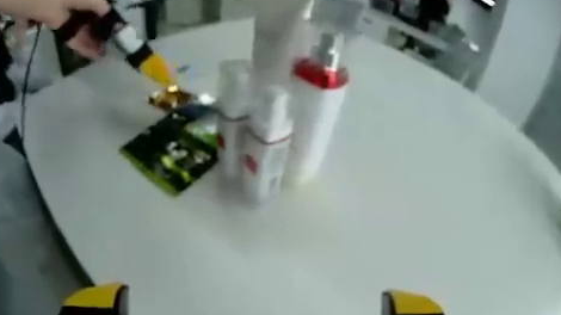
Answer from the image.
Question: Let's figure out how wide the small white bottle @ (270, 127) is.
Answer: 1.4in, roughly.

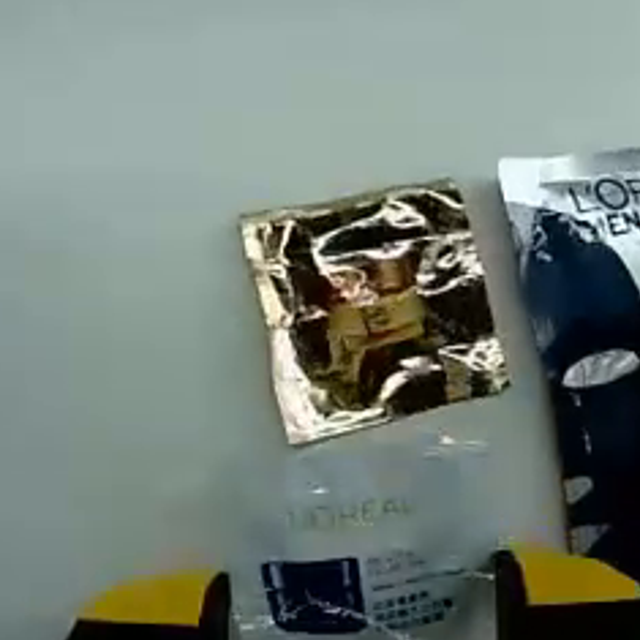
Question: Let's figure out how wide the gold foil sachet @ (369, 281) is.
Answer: 2.4in, roughly.

